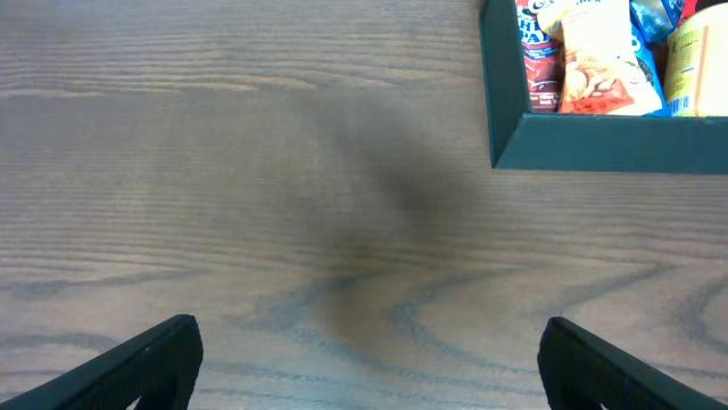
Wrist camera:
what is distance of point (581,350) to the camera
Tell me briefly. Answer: 7.6 cm or so.
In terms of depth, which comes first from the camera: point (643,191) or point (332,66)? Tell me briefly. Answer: Point (643,191) is the nearer one.
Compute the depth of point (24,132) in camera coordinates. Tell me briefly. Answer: 35.7 cm or so.
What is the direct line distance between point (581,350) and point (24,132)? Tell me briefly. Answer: I'd say 48.3 cm.
